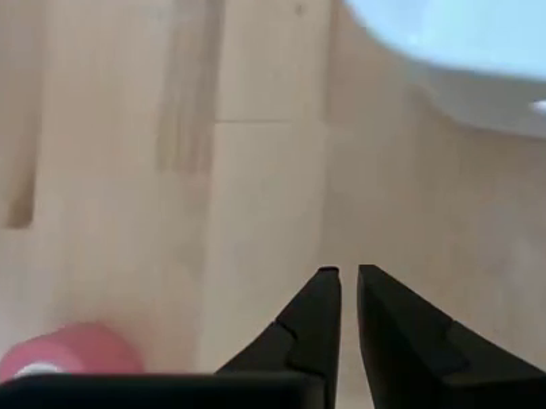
- the point at (499,195) range from camera: 13.7 cm
- the point at (2,235) ↔ the point at (446,23) distance: 22.3 cm
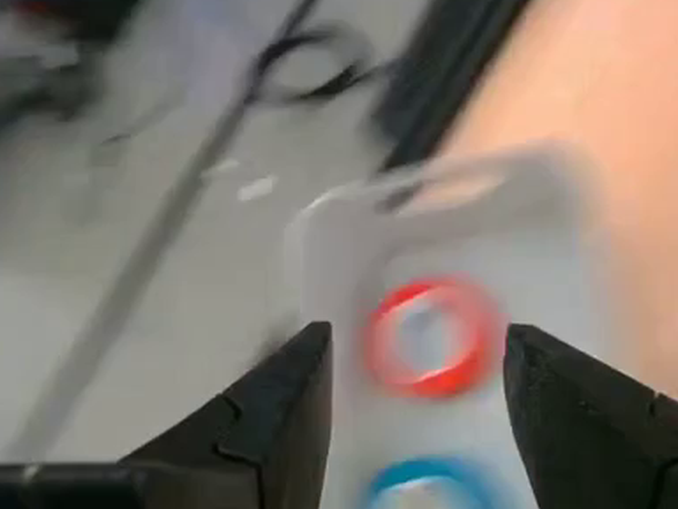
- the point at (657,30) range from camera: 29.3 cm
- the point at (286,193) ↔ the point at (143,55) distance: 95.0 cm
